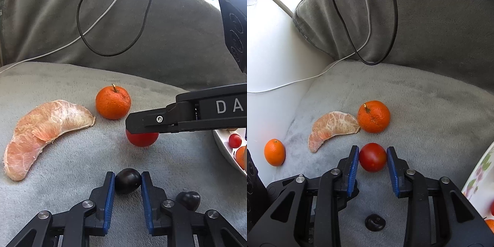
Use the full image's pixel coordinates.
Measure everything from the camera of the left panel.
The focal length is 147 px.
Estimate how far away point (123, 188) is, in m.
0.11
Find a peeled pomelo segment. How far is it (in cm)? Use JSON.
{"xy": [45, 137], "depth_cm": 11.7}
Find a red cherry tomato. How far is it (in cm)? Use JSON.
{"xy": [143, 139], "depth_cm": 13.9}
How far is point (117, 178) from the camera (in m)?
0.12
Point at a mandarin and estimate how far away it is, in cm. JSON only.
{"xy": [113, 102], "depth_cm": 15.3}
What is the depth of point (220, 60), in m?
0.23
